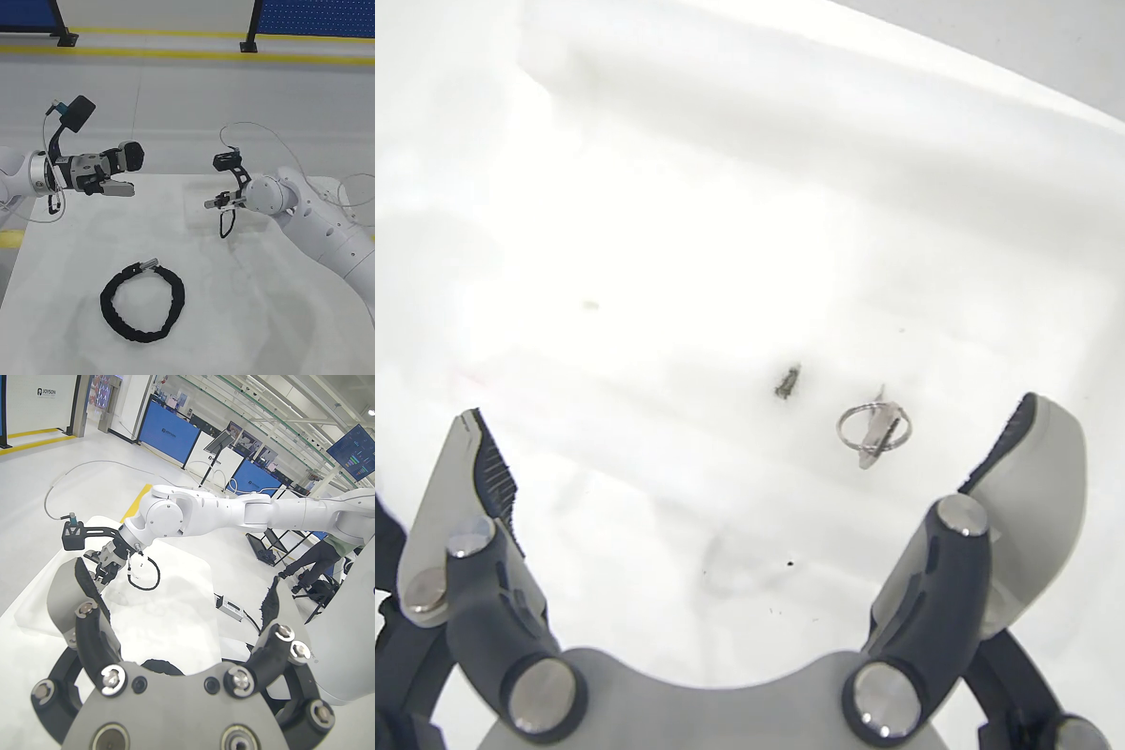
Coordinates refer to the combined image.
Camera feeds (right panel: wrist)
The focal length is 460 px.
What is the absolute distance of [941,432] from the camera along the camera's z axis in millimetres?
183

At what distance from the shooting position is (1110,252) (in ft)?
0.512

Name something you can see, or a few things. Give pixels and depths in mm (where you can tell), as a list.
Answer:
- shallow white foam tray [806, 108]: 150 mm
- wire ring [874, 425]

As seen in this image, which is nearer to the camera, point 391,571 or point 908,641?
point 908,641

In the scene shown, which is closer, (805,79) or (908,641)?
(908,641)

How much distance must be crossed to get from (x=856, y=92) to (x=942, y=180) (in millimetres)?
44

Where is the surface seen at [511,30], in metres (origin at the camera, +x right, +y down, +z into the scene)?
(-0.105, -0.152, 0.191)

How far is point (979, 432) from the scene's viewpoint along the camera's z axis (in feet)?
0.592

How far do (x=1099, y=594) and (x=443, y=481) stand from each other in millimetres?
258

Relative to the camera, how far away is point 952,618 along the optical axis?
2.70 inches

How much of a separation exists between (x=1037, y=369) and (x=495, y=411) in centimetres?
25.0

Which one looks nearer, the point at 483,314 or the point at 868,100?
the point at 868,100

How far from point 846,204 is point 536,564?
24.2cm

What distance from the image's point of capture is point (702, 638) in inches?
9.31

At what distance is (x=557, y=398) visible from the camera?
0.725 ft

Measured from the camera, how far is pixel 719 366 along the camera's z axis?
0.194 m

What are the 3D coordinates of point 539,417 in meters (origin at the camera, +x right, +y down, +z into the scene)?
(-0.109, 0.022, 0.226)

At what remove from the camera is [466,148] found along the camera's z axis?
0.673 ft
